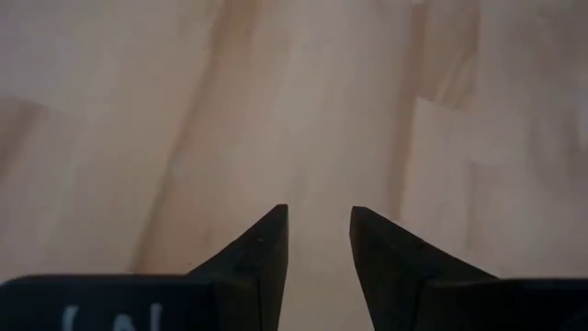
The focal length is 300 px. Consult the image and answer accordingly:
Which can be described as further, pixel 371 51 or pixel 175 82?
pixel 371 51

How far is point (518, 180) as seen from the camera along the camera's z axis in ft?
0.669

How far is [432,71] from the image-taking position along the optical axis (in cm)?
20.7

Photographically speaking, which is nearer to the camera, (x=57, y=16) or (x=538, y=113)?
(x=57, y=16)

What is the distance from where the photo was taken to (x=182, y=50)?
0.169 m

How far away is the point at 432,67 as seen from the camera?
0.681 feet

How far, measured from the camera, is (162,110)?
6.21 inches

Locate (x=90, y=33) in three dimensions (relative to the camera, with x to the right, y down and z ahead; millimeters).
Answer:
(-111, -73, 159)

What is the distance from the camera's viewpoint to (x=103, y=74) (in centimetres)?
15.5

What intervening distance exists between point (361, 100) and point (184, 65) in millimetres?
108

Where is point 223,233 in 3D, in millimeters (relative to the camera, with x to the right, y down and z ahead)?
(-37, 33, 150)

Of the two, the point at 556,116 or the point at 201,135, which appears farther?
the point at 556,116

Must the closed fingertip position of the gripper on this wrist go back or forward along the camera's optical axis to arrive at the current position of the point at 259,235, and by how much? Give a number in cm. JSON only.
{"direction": "back", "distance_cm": 3.2}

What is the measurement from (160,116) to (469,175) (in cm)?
19.2

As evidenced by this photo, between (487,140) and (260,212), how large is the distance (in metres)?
0.165

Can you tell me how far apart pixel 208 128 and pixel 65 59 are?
0.081m

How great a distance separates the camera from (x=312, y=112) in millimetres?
179

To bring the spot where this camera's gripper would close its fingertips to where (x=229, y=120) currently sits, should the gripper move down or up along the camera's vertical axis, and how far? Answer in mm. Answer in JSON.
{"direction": "up", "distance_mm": 45}

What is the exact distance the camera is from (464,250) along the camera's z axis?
0.181m

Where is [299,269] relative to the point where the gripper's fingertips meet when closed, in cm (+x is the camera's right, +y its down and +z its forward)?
(-0.8, 3.4, 4.5)

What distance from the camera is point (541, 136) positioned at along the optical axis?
21.8cm

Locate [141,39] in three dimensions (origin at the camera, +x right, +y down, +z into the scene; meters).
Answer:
(-0.086, -0.072, 0.165)

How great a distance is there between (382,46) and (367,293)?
0.171m

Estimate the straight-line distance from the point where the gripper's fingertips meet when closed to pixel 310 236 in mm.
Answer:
54

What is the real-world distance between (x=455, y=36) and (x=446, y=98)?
0.055 m
